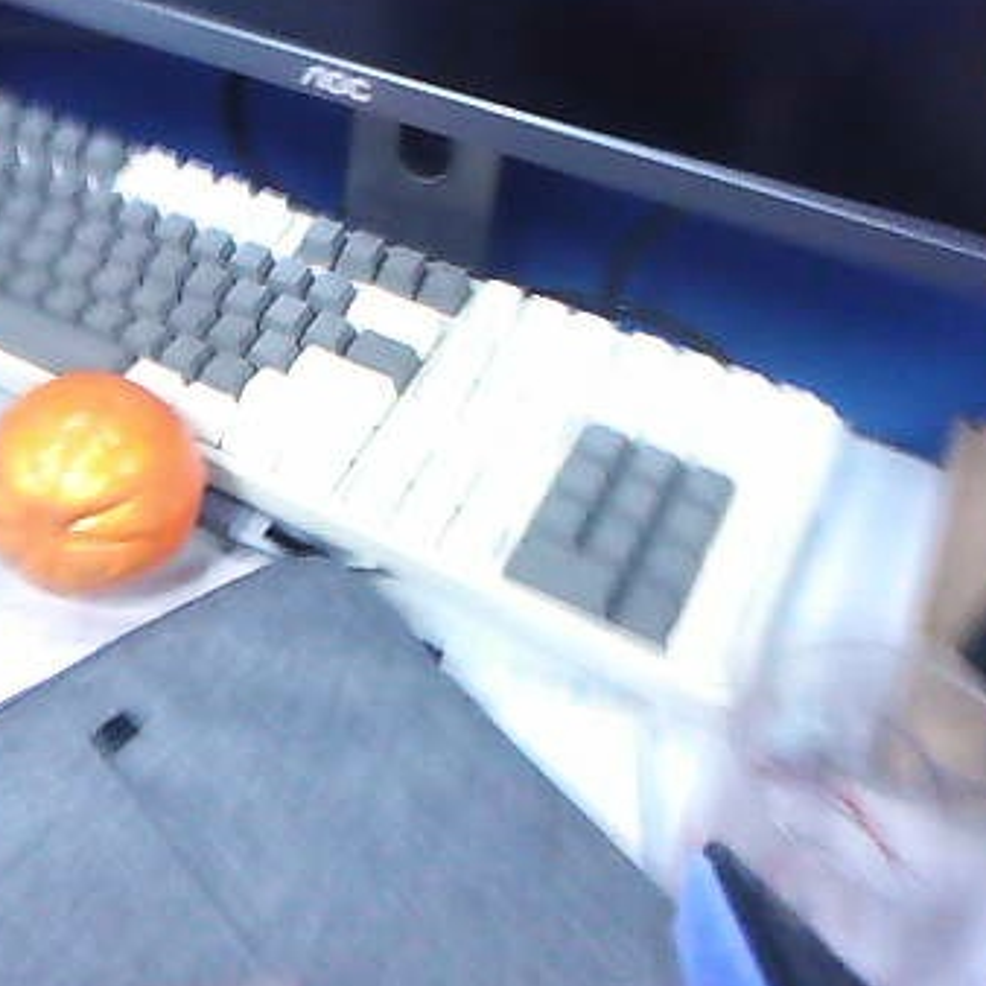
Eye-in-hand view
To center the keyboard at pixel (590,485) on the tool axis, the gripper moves 11 cm right and 20 cm down.
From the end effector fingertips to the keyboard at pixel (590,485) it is 39 cm.
